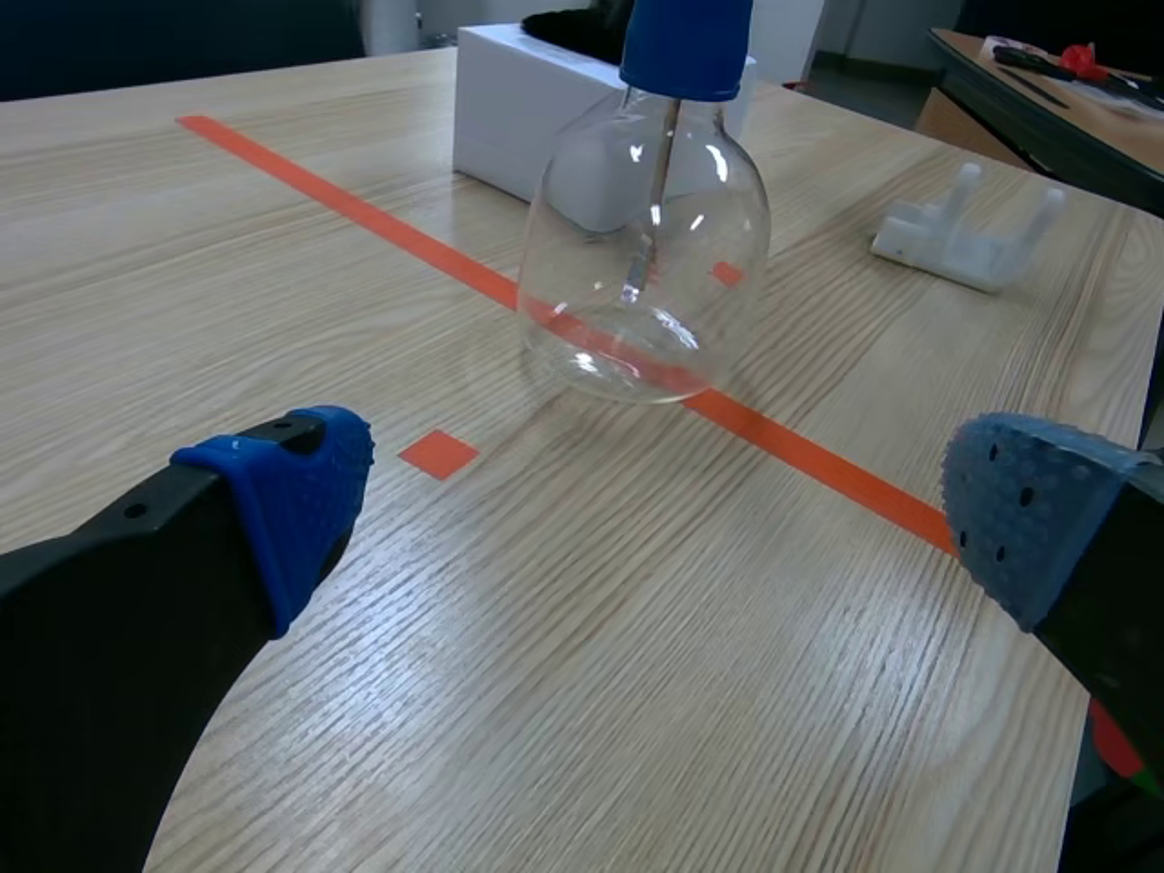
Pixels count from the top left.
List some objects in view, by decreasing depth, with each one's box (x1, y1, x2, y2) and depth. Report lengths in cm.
red object: [1059, 45, 1108, 82], 121.2 cm
black tool: [993, 45, 1077, 82], 120.9 cm
white plastic holder: [871, 164, 1066, 295], 42.4 cm
white box: [453, 24, 755, 202], 38.5 cm
red object: [178, 116, 957, 557], 26.3 cm
red object: [398, 429, 478, 480], 24.7 cm
red object: [711, 262, 744, 287], 24.7 cm
clear glass flask: [518, 87, 771, 402], 24.0 cm

